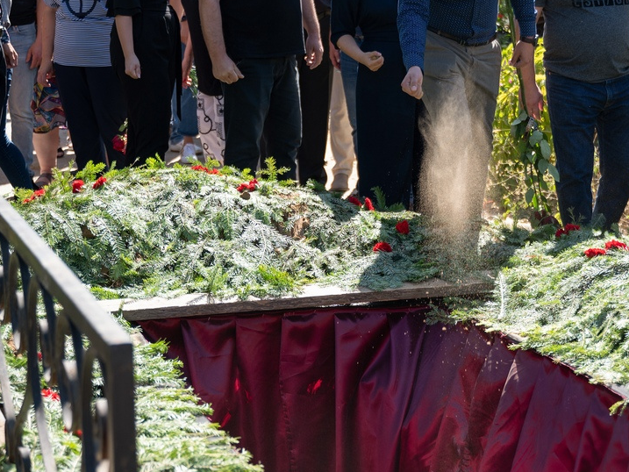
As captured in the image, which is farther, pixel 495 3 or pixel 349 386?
pixel 495 3

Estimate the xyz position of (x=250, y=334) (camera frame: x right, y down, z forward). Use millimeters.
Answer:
(-238, 369, 4233)

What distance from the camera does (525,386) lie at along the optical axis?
3.62 meters

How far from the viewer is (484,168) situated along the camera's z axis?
17.2 ft

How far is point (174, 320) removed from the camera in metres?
4.18

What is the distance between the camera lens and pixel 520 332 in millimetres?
3746

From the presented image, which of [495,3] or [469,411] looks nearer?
[469,411]

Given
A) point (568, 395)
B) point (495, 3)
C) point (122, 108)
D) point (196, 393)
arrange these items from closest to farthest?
point (568, 395), point (196, 393), point (495, 3), point (122, 108)

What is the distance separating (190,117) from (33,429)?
5626 millimetres

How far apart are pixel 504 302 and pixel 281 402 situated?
3.07ft

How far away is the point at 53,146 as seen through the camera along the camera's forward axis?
296 inches

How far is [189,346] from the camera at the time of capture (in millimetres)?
4148

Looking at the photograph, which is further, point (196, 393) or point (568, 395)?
point (196, 393)

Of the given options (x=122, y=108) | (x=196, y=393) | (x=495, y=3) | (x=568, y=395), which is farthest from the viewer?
(x=122, y=108)

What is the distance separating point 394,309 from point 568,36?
5.60ft

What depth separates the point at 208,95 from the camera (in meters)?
6.17

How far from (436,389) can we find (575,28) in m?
2.02

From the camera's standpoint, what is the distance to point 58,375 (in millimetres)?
2303

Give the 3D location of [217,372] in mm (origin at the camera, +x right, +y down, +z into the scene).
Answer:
(-359, 505, 4200)

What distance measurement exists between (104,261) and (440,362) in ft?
4.54

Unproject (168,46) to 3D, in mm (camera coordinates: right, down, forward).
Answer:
(-774, -1007, 5970)

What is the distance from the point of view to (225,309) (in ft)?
13.6

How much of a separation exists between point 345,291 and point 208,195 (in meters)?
0.94
